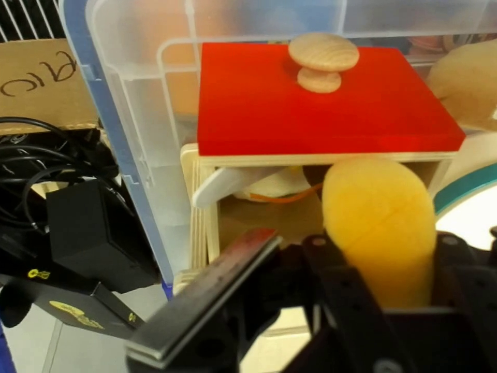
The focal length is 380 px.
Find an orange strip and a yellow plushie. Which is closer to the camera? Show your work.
Orange strip: at (261, 198), depth: about 26.2 cm
Yellow plushie: at (378, 211), depth: about 13.0 cm
Comparison: 13.0 < 26.2
Closer: yellow plushie
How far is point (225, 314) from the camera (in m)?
0.094
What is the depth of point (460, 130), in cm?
16.8
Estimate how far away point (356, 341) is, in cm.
7.5
